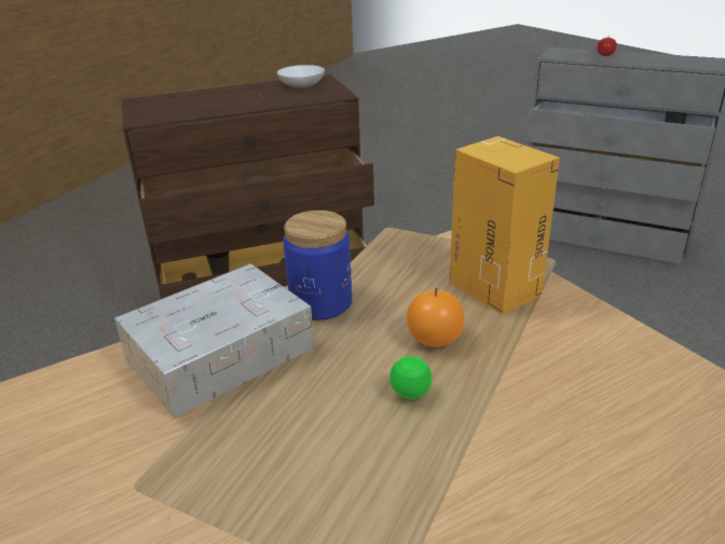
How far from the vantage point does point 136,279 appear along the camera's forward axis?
2.511 metres

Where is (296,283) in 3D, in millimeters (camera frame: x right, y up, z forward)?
(-78, -13, 765)

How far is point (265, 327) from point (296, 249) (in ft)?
0.348

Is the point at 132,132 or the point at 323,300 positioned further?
the point at 132,132

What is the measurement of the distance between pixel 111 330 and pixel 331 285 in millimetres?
1685

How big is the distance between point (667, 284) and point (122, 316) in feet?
7.022

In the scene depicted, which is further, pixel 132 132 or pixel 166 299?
pixel 132 132

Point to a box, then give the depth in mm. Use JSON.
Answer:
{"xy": [502, 221], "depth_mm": 734}

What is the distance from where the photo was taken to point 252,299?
0.725 meters

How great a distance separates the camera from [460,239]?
80.4cm

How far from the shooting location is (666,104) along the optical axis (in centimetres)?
228.6

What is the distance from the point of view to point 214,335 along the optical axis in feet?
2.198

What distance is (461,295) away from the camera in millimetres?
826

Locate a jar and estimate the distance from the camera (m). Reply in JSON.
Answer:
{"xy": [318, 261], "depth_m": 0.740}

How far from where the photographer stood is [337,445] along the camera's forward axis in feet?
2.012

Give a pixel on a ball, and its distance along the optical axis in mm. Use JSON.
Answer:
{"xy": [410, 377], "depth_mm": 640}

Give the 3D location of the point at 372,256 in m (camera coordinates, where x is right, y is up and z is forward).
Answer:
(0.014, 0.022, 0.918)

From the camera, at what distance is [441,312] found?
2.306 feet

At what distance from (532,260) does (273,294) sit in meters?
0.306

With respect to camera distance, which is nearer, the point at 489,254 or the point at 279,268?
the point at 489,254
